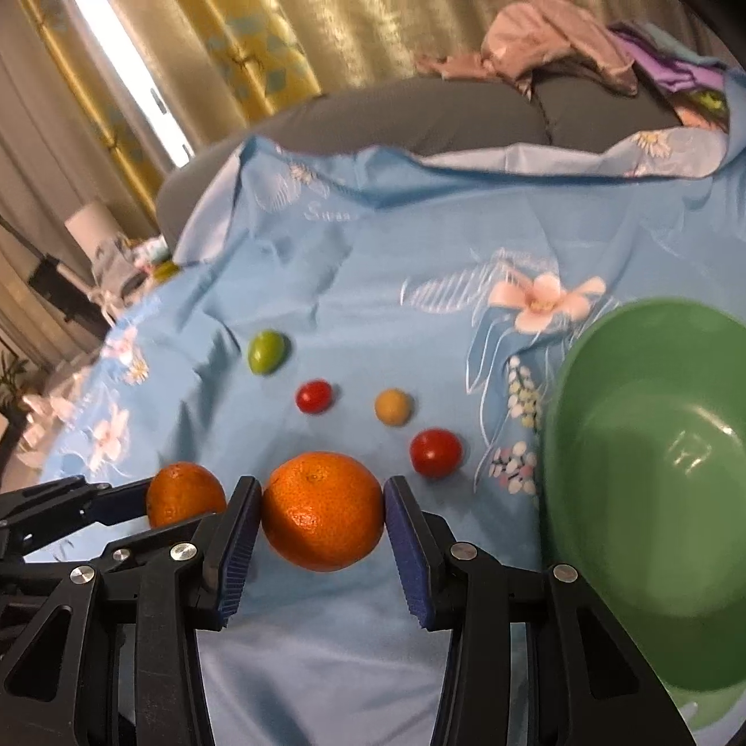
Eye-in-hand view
Moving a pointer rightward across the image, is the dull yellow round fruit @ [393, 405] reached after the green oval fruit @ [268, 345]? yes
Moving rightward in the image from the dull yellow round fruit @ [393, 405], is the gripper heading toward or away from the green oval fruit @ [268, 345]? away from
